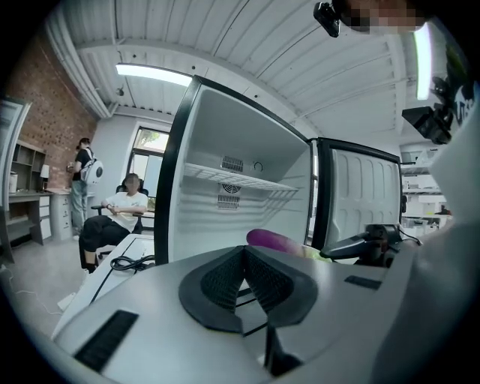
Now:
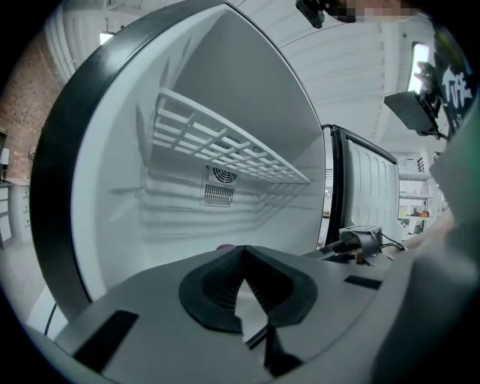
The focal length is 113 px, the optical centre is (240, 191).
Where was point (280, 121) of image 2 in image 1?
[269, 144]
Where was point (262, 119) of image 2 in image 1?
[255, 144]
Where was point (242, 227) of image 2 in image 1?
[248, 225]
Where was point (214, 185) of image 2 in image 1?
[224, 195]
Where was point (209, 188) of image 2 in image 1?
[221, 197]
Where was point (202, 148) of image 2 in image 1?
[214, 175]
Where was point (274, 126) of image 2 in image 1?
[265, 147]
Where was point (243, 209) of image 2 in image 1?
[248, 211]
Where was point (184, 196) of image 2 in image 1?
[204, 204]
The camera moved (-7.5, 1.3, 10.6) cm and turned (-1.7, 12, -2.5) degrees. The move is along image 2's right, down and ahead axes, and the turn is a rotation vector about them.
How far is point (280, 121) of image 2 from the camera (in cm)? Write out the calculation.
Match in image 1: (269, 144)
Lens distortion: too large to triangulate
Estimated depth ≈ 25.0 cm
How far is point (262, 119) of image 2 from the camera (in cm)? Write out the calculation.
Match in image 1: (255, 144)
Lens distortion: too large to triangulate
Estimated depth ≈ 25.0 cm
